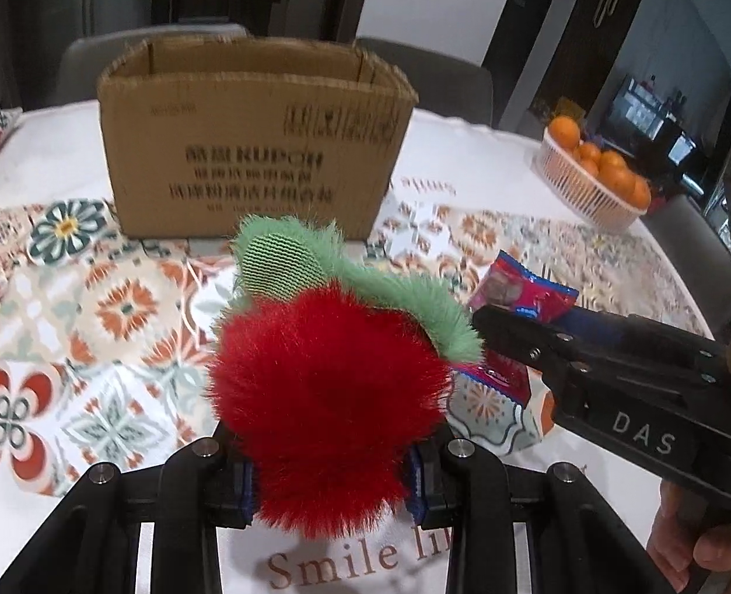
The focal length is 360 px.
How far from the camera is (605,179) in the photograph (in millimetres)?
487

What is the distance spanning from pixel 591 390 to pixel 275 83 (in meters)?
0.228

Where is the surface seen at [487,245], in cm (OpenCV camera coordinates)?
(14.3, -5.8, 39.8)

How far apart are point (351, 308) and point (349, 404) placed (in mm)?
22

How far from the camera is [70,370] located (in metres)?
0.188

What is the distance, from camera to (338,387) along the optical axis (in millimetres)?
76

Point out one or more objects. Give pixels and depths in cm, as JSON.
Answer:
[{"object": "box", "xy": [249, 145], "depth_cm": 22.7}, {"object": "plush", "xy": [330, 395], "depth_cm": 7.5}]

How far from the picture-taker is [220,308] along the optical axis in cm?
25.8

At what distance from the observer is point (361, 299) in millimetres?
86

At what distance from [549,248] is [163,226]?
0.456 metres

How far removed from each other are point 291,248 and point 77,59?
0.666 m

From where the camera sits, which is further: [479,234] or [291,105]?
[479,234]

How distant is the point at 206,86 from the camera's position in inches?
7.12

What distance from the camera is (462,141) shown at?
580mm

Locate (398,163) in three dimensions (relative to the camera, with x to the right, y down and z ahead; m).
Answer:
(0.046, -0.178, 0.458)

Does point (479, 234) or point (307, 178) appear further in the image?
point (479, 234)

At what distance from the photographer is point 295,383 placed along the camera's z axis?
76 mm

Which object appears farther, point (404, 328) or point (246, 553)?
point (246, 553)
